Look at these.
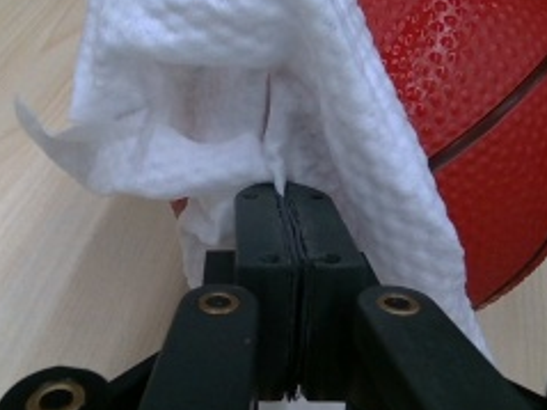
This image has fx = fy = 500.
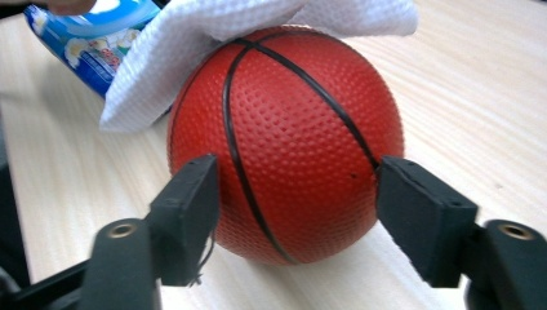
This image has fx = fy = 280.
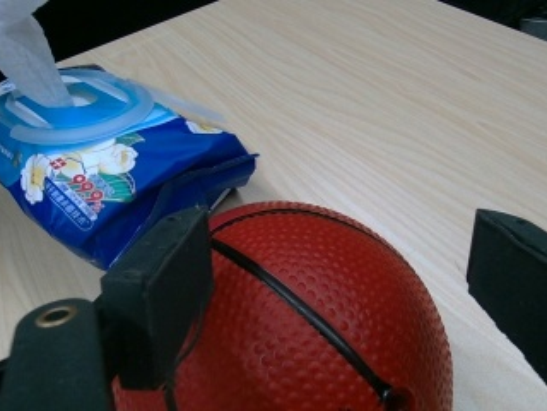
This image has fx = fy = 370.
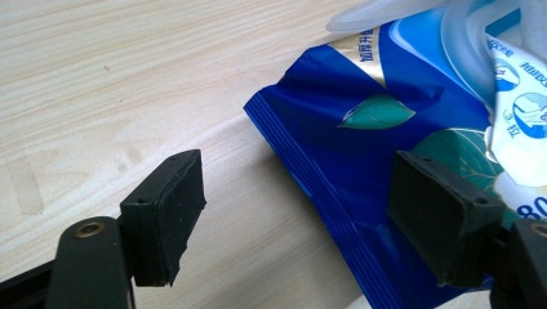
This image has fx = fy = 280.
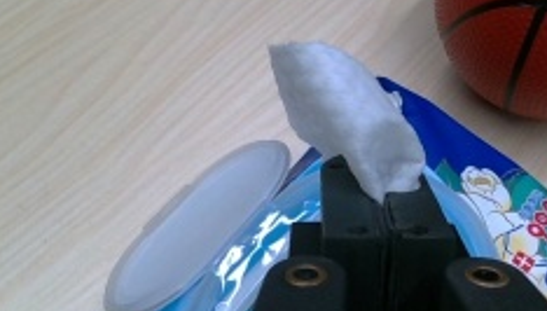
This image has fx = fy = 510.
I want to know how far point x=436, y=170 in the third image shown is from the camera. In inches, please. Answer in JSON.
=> {"value_in": 11.0}
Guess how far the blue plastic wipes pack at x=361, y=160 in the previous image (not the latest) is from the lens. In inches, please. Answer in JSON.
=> {"value_in": 3.7}
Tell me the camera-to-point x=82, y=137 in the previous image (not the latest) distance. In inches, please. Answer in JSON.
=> {"value_in": 6.2}
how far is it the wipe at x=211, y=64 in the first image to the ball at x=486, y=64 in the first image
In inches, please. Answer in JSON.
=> {"value_in": 2.9}
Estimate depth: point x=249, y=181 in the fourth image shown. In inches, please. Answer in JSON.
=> {"value_in": 6.1}
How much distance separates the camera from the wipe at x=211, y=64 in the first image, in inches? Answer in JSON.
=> {"value_in": 4.1}
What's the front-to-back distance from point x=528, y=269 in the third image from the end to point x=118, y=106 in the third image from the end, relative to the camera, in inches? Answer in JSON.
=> {"value_in": 6.4}
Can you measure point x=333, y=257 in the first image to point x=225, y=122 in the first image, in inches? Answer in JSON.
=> {"value_in": 1.9}
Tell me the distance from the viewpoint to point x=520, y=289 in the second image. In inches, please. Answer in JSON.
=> {"value_in": 1.9}
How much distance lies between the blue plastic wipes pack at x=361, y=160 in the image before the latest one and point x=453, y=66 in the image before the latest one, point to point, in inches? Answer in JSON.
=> {"value_in": 1.9}
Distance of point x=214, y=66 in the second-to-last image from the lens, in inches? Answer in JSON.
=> {"value_in": 7.4}
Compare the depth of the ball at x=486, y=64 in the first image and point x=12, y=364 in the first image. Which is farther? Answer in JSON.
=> {"value": "point x=12, y=364 in the first image"}
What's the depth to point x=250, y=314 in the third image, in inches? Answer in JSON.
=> {"value_in": 3.4}
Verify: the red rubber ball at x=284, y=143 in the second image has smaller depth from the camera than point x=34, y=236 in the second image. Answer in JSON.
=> {"value": true}
